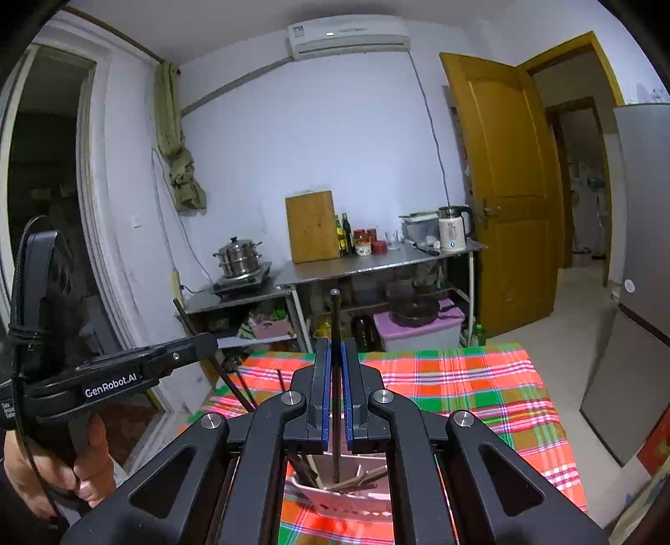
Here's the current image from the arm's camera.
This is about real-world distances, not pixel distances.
Between pixel (331, 272) and pixel (423, 110), what's the distance?
=> Around 1.32m.
I need to know: is pixel (351, 303) over 1m from the camera?
=> Yes.
Is the separation between pixel (331, 272) and the camera under 0.55m?
=> No.
Find the depth of pixel (257, 348).
=> Estimated at 1.59m.
How much distance separates the camera from pixel (353, 268)?
=> 1.37m.
From the camera's point of view, is pixel (528, 351) more than 2.8m away?
=> No.
Please report the distance between the lens and pixel (423, 110).
=> 1.45m.
Quick one: depth of pixel (290, 74)?
=> Maybe 1.36m.
